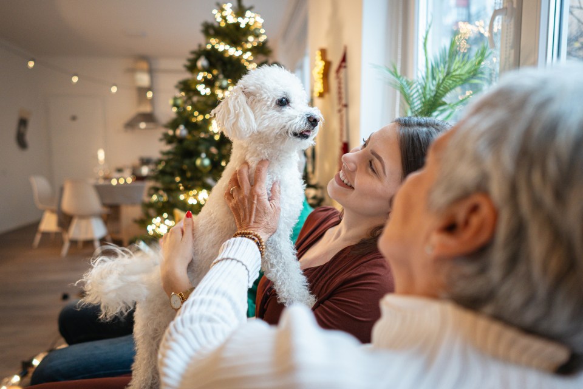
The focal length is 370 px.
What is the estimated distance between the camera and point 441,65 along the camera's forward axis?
4.92ft

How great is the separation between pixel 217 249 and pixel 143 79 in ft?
25.5

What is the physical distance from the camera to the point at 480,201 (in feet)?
1.38

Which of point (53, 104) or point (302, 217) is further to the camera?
point (53, 104)

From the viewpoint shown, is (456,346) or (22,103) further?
(22,103)

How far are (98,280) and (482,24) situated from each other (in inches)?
71.7

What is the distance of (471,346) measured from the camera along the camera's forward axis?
0.43 meters

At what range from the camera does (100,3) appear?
489 cm

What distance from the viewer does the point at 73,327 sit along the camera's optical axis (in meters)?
1.71

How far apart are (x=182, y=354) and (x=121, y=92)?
8713mm

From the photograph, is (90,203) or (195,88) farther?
(90,203)

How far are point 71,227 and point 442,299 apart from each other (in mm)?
5489

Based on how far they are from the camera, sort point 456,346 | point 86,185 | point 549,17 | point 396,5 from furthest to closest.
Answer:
point 86,185, point 396,5, point 549,17, point 456,346

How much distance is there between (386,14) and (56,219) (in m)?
5.32

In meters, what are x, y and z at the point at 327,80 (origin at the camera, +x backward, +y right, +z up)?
(-3.18, 0.30, 0.97)

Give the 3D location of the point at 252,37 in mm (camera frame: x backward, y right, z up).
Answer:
(-3334, -346, 1403)

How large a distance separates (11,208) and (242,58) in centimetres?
595

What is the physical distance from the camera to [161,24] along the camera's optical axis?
19.2 feet

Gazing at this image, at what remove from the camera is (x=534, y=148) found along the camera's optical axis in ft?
1.30

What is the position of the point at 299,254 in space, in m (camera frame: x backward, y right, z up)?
(-1.44, 0.03, -0.23)

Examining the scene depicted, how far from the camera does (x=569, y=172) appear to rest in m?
0.39

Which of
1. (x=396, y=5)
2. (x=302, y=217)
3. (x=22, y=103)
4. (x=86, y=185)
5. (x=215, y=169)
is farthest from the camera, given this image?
(x=22, y=103)

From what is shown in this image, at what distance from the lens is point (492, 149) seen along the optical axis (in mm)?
417
